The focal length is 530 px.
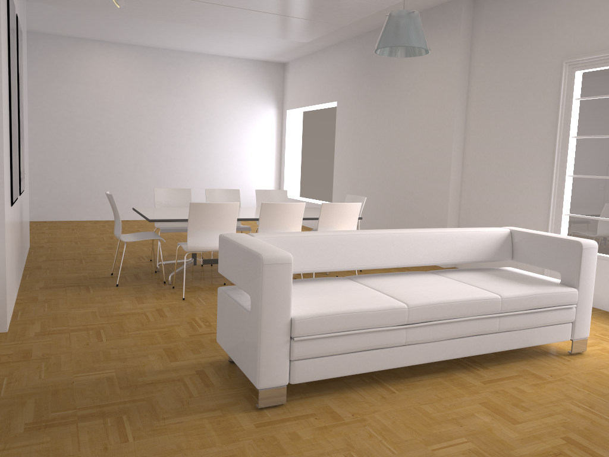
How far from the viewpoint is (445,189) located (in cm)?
701

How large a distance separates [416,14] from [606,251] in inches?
120

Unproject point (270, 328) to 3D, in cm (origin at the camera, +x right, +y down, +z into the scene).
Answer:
(-18, 58, 278)

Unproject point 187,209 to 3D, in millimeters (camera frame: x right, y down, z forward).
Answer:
(-1373, -90, 6164)

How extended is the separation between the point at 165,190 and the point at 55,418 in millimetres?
4339

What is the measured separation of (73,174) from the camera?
10.3 m

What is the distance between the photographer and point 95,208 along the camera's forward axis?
10.5 m

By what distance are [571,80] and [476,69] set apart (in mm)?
1438

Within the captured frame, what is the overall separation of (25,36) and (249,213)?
3831 millimetres

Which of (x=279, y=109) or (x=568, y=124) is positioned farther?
(x=279, y=109)

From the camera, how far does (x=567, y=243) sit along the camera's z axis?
3867mm

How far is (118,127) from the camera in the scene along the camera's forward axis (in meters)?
10.5

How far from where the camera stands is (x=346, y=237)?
367cm

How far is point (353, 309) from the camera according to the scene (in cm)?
300

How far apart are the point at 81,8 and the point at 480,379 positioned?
6974 millimetres

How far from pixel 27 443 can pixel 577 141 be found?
5.45 m

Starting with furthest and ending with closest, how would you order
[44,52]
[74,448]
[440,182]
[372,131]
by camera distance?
[44,52], [372,131], [440,182], [74,448]

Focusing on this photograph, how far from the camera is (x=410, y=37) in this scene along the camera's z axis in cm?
409

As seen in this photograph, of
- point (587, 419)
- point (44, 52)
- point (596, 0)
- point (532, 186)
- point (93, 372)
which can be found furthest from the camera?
point (44, 52)

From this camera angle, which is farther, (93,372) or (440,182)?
(440,182)

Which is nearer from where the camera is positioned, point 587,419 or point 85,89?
point 587,419

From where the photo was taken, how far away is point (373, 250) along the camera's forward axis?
375 centimetres

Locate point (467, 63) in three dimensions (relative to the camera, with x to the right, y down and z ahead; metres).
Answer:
(2.10, -1.99, 6.82)
